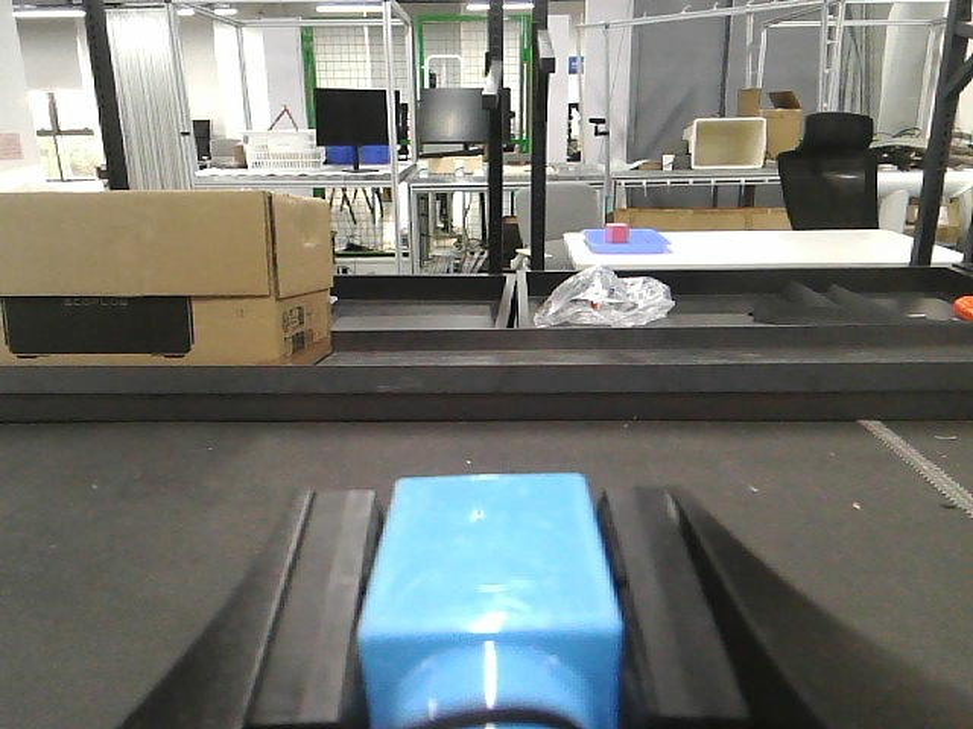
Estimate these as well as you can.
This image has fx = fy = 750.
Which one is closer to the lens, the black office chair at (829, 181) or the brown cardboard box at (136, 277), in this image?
the brown cardboard box
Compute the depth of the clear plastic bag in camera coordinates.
approx. 162.5 cm
